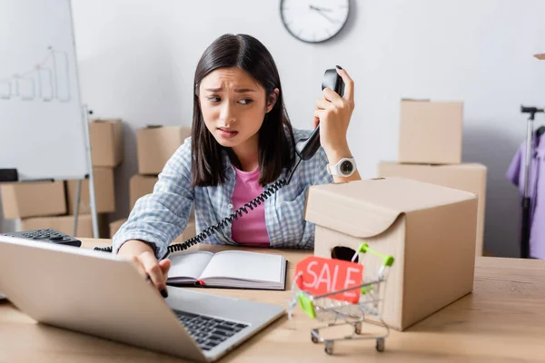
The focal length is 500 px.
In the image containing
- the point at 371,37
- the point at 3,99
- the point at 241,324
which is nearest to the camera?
the point at 241,324

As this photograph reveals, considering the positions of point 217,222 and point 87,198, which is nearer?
point 217,222

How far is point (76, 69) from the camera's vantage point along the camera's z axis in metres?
2.52

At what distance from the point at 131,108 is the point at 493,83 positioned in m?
2.11

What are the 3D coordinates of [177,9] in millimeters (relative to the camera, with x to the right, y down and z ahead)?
(-566, -1027, 3010)

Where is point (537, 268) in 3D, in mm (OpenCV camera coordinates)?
(550, 180, 1048)

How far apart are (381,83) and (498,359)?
2350mm

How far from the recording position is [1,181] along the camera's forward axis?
92.7 inches

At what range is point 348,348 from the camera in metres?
0.66

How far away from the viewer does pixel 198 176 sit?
1.34m

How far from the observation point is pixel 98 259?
0.54 meters

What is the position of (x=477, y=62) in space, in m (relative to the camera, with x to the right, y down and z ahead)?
(1.10, -0.64, 2.71)

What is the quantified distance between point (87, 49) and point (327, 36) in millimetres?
1485

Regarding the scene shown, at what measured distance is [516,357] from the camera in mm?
650

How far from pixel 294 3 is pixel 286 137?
1.63m

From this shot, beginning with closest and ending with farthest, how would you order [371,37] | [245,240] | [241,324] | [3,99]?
[241,324] → [245,240] → [3,99] → [371,37]

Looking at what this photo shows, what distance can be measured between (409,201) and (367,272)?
12 centimetres

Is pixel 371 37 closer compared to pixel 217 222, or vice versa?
pixel 217 222

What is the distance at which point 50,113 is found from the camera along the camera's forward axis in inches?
96.6

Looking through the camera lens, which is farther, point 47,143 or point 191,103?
point 191,103

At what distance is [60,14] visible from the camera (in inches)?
96.1

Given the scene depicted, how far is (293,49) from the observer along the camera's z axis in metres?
2.90

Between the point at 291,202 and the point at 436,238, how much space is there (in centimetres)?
65
